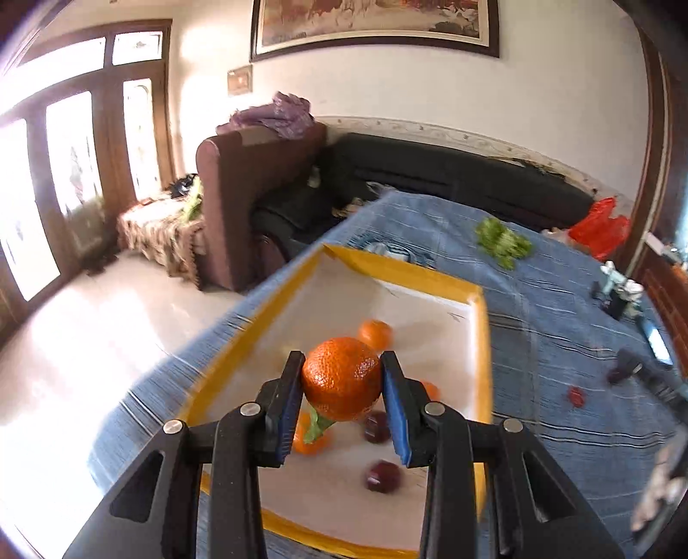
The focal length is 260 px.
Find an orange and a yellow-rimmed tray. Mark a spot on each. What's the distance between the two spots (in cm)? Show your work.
Orange: pixel (340, 373), depth: about 10.0 cm
Yellow-rimmed tray: pixel (316, 501), depth: about 15.0 cm
Difference across the image: about 12.7 cm
Depth difference = 15.0 - 10.0 = 5.0 cm
Total distance = sqrt(difference across the image^2 + depth difference^2) = sqrt(12.7^2 + 5.0^2) = 13.6 cm
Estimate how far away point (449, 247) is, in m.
0.478
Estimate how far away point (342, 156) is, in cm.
155.6
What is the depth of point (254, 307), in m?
0.313
